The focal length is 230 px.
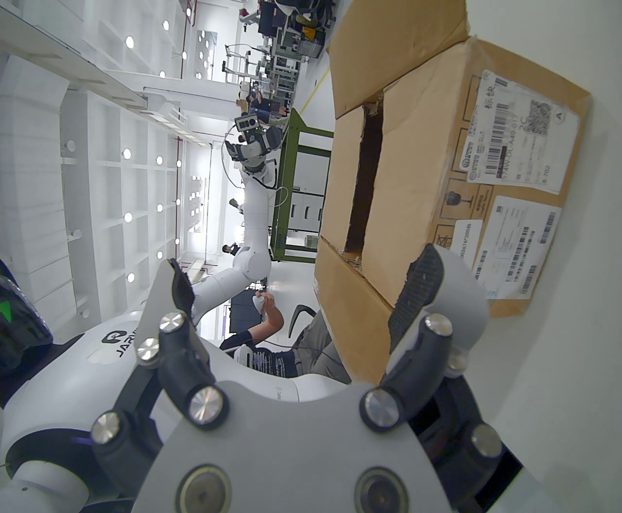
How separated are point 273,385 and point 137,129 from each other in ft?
23.952

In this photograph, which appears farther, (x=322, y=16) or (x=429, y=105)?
(x=322, y=16)

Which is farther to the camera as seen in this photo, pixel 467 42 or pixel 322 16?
pixel 322 16

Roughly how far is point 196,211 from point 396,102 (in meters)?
7.948

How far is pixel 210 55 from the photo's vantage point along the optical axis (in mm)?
6032

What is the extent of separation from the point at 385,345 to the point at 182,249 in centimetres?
818.5

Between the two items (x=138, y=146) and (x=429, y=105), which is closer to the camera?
(x=429, y=105)

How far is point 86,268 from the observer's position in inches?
184.23

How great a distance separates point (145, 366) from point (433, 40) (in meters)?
0.285

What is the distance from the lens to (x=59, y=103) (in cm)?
355.8

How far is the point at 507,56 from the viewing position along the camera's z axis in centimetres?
15.6

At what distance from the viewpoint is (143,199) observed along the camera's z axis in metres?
6.017

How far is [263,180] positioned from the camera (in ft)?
2.449

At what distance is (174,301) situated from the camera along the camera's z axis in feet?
0.297

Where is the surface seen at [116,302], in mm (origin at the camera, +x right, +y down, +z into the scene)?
(-4573, 1320, 5461)

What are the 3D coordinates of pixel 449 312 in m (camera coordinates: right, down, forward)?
(0.050, 0.022, 0.076)

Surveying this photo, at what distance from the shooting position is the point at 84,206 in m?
4.347

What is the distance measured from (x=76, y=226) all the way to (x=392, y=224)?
6.293 m

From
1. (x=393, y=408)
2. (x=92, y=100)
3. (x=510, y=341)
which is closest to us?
(x=393, y=408)

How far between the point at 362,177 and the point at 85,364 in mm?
483

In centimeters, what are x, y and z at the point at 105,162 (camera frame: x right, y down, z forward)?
(-418.3, -182.9, 465.6)

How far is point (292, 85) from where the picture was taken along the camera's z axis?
196.44 inches

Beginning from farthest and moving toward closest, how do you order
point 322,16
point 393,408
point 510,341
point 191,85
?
point 191,85 → point 322,16 → point 510,341 → point 393,408
